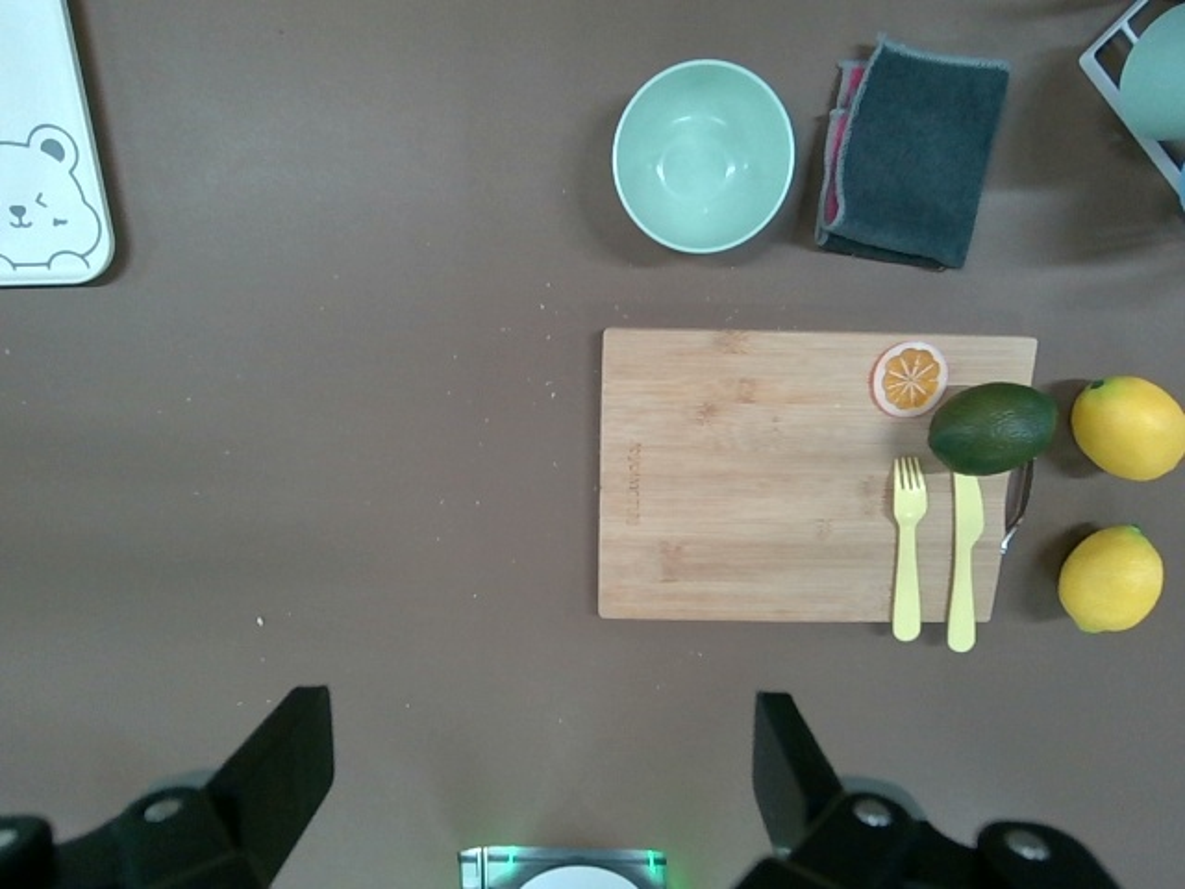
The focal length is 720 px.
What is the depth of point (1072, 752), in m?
0.638
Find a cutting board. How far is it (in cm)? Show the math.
Pixel: (797, 473)
Endpoints: (814, 620), (818, 331)
Size in pixels = √((818 − 814)² + (620 − 331)²) = 289 px
Actual size ≈ 23.7 cm
Depth = focal length × actual size ÷ size in pixels = 720 × 23.7 ÷ 289 = 59.0 cm
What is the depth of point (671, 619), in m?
0.594
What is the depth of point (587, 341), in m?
0.552
